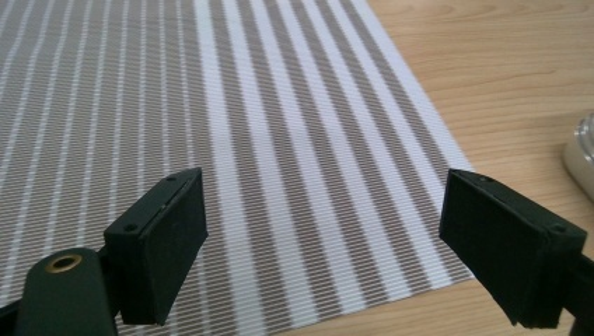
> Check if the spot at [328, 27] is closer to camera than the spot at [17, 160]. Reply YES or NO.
NO
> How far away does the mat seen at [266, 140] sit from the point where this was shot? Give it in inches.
7.0in, roughly.
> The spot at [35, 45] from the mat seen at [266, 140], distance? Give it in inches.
It's about 6.6in.
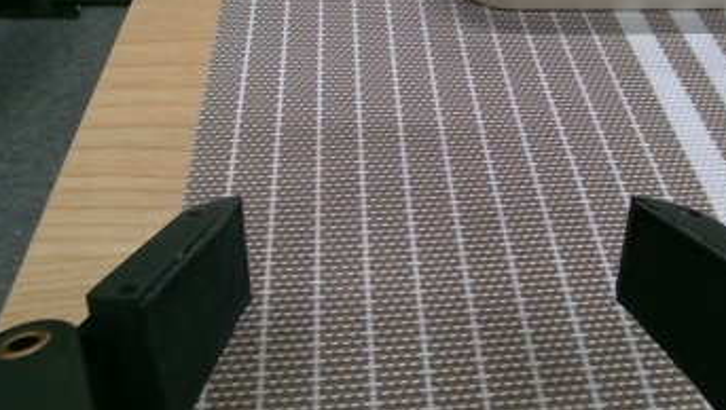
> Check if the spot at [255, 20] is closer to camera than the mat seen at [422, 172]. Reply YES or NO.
NO
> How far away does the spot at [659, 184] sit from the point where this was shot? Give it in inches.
5.1in, roughly.
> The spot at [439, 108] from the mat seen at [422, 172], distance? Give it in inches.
It's about 1.0in.
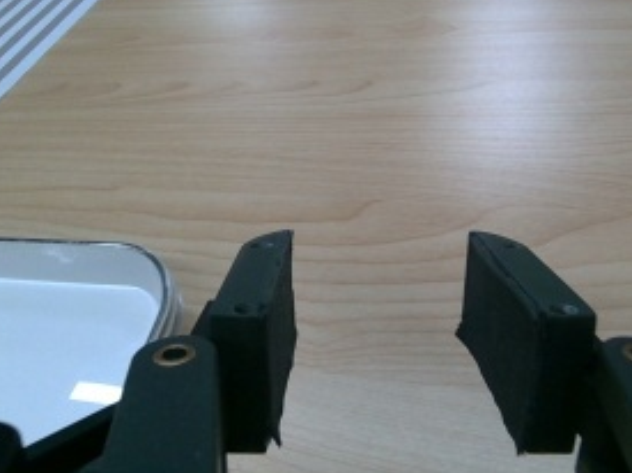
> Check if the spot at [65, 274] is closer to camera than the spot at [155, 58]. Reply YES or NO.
YES
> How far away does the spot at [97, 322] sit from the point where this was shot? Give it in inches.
7.8in, roughly.
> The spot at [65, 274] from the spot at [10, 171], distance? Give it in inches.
It's about 4.8in.
